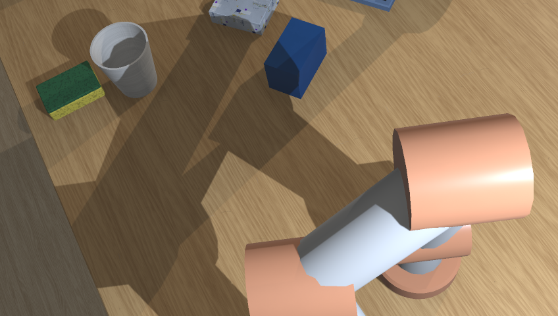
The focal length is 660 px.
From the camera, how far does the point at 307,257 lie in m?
0.56

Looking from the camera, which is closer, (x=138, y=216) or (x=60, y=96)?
(x=138, y=216)

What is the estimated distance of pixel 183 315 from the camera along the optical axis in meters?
0.88

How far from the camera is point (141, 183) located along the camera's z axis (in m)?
0.98

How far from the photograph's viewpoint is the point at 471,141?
49.7cm

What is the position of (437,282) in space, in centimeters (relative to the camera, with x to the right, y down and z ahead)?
(19.9, 15.6, 82.3)

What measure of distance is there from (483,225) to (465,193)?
16.63 inches

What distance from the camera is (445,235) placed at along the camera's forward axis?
25.22 inches

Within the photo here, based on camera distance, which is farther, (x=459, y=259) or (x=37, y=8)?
(x=37, y=8)

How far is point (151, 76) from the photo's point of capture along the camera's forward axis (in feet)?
3.37

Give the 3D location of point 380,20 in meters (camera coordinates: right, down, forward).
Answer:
(0.165, -0.222, 1.065)

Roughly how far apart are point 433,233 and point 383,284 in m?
0.35

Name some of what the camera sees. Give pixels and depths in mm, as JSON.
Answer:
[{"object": "block", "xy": [296, 57], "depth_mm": 973}, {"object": "cup", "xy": [122, 52], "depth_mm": 1044}, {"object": "sponge", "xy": [70, 90], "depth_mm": 1037}]

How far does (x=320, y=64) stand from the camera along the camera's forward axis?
40.87 inches

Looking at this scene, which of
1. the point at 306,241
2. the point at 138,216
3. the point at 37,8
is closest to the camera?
the point at 306,241

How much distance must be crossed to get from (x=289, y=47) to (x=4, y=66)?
499 millimetres

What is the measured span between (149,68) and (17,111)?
49.00 inches

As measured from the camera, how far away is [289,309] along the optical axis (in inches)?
22.17
